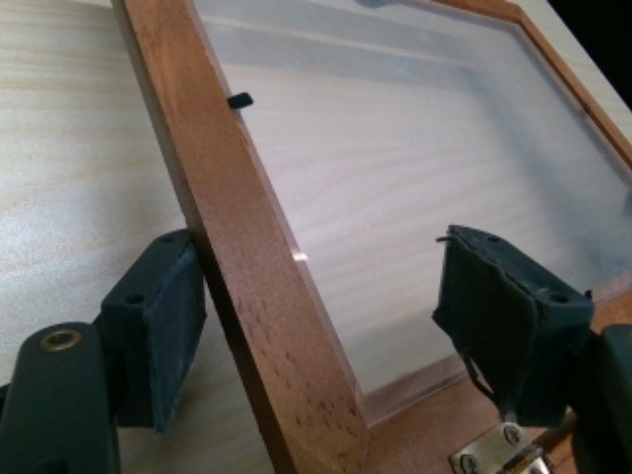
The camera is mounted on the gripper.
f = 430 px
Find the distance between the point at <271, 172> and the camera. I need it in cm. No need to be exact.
16 cm
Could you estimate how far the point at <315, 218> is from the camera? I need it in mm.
159 mm
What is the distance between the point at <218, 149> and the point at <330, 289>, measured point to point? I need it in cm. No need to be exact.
7 cm
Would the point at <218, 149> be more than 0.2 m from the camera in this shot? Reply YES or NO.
NO
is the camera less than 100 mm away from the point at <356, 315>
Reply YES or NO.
NO
